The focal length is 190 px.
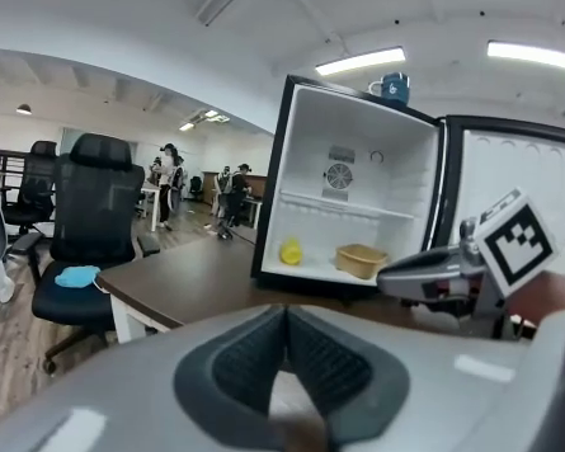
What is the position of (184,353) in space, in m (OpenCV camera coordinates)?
(-0.036, 0.048, 0.060)

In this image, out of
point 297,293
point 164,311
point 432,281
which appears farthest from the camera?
point 297,293

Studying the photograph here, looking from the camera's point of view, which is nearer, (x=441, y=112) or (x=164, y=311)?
(x=164, y=311)

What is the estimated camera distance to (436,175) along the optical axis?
393mm

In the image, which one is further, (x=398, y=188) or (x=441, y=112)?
(x=441, y=112)

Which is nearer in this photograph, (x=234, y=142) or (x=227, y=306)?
(x=227, y=306)

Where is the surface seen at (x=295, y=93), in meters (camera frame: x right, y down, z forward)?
(0.028, -0.288, 0.360)

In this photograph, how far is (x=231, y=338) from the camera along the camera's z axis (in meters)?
0.07

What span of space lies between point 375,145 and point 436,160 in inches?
8.98

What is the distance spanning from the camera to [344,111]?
41.7cm

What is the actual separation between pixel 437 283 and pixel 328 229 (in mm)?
461

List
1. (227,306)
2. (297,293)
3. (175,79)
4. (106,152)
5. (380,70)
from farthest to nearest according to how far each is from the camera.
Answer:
(380,70)
(175,79)
(106,152)
(297,293)
(227,306)

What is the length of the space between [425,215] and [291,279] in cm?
36.6

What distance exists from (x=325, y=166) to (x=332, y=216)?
0.16m

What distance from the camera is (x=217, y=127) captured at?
4679 mm

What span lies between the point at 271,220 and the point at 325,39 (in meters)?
3.36

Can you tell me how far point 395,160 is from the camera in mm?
562

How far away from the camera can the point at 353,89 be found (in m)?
0.36

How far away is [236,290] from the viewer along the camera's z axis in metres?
0.40

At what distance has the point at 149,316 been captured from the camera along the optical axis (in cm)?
28.2

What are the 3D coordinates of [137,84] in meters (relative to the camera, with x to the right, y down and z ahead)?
(-2.032, -1.942, 1.864)

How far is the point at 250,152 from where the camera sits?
189.55 inches

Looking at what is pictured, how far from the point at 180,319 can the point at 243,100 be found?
3.58 meters
